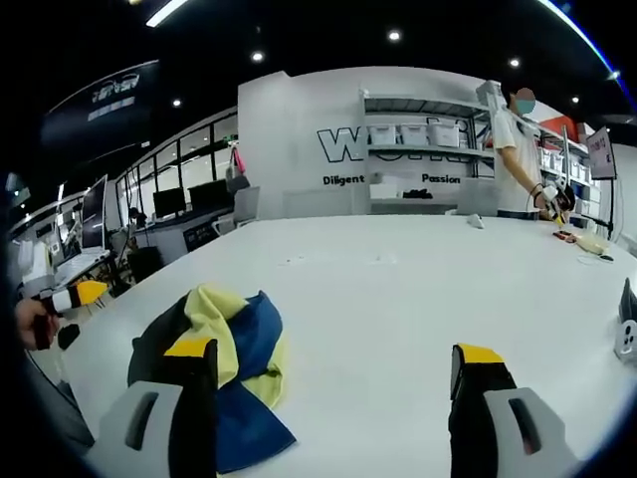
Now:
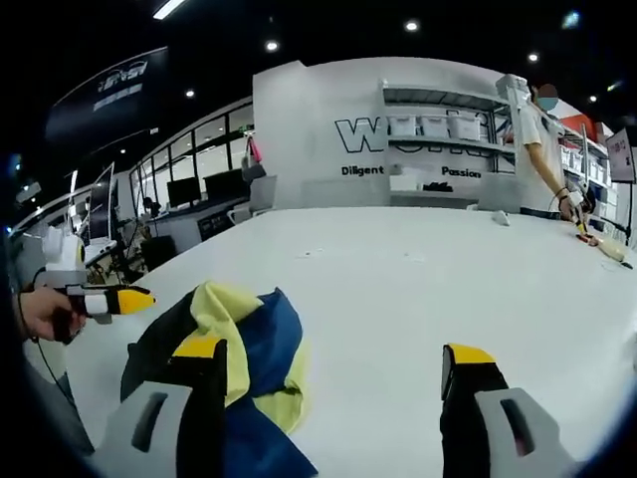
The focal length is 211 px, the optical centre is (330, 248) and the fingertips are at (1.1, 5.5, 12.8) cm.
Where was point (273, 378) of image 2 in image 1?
[257, 364]
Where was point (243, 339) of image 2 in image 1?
[232, 332]
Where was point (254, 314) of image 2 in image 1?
[241, 312]
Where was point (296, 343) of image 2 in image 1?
[277, 334]
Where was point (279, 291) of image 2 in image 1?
[262, 293]
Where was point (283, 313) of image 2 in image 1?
[265, 311]
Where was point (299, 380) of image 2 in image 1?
[280, 363]
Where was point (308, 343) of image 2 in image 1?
[287, 335]
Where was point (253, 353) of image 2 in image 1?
[240, 343]
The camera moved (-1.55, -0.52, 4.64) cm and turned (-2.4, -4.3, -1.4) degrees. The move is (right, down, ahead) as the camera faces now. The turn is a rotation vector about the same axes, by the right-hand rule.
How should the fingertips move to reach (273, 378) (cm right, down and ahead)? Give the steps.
Match in image 1: (257, 364)
Lens distortion: too large to triangulate
Estimated depth ≈ 17.3 cm
Right of the camera ≈ -5.7 cm
Down from the camera ≈ 12.8 cm
Offset = (right, down, depth) - fingertips = (-5.7, 12.8, 17.3) - (1.1, 5.5, 12.8) = (-6.8, 7.3, 4.5) cm
Between the fingers? no
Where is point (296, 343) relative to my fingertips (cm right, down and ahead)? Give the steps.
Match in image 1: (277, 334)
Lens distortion: small
With the camera's turn undone = (277, 334) rotated by (2.4, 4.3, 1.4) degrees = (292, 322)
Disparity in y = 322 - 343 = -21 px
Pixels from centre = 322 - 248 = 74 px
Depth = (focal length · move down - pixels from centre · move ahead) / disparity = (211 · (-0.52) - 74 · 4.64) / (-21) = (-109.72 - 343.36) / (-21) = -453.08 / (-21) = 21.6 cm
Right of the camera ≈ -3.8 cm
Down from the camera ≈ 10.5 cm
Offset = (right, down, depth) - fingertips = (-3.8, 10.5, 21.6) - (1.1, 5.5, 12.8) = (-4.9, 5.0, 8.8) cm
Between the fingers? no
